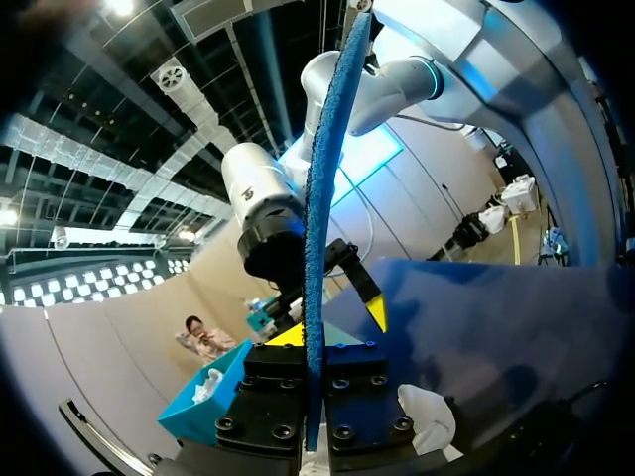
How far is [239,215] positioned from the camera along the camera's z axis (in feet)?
0.92

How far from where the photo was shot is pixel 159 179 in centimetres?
373.0

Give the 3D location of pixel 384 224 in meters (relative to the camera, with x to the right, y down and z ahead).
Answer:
(0.733, -0.196, 2.144)

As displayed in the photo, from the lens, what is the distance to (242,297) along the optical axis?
240.7 centimetres

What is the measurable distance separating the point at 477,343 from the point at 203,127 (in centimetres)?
492.7

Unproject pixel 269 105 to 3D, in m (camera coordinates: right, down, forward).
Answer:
(-1.169, -3.491, 4.418)

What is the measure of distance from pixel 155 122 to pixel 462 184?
5218 mm

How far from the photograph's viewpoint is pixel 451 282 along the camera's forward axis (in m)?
0.41

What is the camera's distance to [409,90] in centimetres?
31.5

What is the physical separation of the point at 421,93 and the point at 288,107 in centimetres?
567.8

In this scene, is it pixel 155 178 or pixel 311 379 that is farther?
pixel 155 178

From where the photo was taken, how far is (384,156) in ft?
4.85

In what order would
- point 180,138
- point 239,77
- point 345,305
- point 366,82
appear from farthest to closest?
point 180,138, point 239,77, point 345,305, point 366,82

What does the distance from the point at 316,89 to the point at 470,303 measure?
50.2cm

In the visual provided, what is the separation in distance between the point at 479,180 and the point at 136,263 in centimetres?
820.5

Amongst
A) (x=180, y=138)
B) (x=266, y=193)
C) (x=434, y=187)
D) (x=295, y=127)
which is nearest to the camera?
(x=266, y=193)

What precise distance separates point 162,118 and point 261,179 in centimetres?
446.5

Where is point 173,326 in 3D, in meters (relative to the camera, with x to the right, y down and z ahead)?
(-1.623, 0.956, 1.854)

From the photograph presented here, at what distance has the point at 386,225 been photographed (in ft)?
7.03

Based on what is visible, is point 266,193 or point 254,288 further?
point 254,288

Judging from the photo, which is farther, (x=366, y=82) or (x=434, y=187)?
(x=434, y=187)

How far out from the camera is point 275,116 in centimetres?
488.5

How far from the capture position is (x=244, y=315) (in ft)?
7.93
